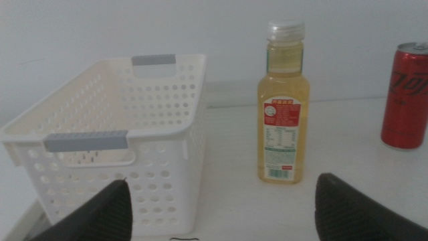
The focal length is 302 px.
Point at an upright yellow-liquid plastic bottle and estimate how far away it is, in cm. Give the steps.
Position in the image: (282, 106)
Opposite edges: (258, 102), (308, 102)
Size in pixels = 308 − 258 = 50 px
Physical size ≈ 5.6 cm
Depth = focal length × physical size / size in pixels = 302 × 5.6 / 50 = 33.8 cm
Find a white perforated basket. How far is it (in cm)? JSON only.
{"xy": [100, 136], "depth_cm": 25.6}
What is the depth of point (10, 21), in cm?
56.9
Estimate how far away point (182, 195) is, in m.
0.30
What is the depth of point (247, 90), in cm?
62.9
